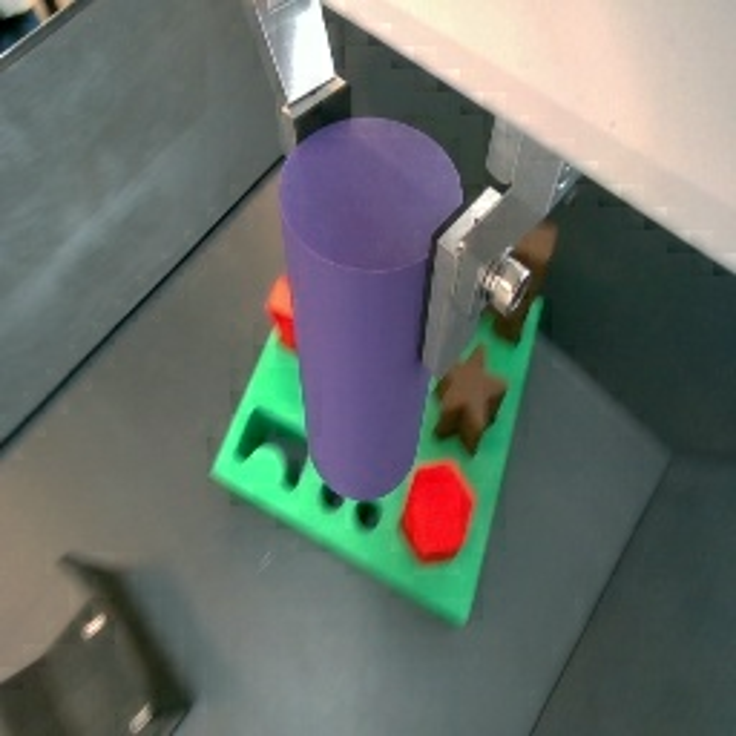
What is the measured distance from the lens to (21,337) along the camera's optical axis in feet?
1.494

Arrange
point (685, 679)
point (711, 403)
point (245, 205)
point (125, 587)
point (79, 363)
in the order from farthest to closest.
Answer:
point (245, 205) → point (79, 363) → point (125, 587) → point (711, 403) → point (685, 679)

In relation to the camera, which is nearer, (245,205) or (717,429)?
(717,429)

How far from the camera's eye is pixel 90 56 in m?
0.465

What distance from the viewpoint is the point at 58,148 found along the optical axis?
0.459 meters

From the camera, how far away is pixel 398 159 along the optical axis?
0.130 m

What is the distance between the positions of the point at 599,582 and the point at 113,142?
1.910 ft

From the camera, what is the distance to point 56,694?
37.6 cm

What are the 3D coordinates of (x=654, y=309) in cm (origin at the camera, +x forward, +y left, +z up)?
(37.1, -24.6, 3.7)

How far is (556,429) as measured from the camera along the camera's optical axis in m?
0.434

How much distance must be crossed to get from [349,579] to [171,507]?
18.0 centimetres

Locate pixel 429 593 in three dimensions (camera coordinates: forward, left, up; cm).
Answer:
(34.6, -5.4, -13.1)

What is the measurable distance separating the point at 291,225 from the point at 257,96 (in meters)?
0.494

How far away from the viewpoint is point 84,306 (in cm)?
47.8

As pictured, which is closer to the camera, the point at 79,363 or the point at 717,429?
the point at 717,429

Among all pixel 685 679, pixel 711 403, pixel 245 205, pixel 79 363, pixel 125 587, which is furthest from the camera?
pixel 245 205

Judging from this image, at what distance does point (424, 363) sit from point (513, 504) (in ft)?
1.031

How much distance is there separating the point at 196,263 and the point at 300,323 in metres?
0.427

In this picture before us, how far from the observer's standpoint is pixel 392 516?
1.204 ft

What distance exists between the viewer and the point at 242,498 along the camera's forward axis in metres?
0.431

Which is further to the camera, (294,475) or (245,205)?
(245,205)

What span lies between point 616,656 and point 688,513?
11.4 cm

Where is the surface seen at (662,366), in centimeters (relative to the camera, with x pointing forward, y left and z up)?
(38.7, -26.4, 0.1)
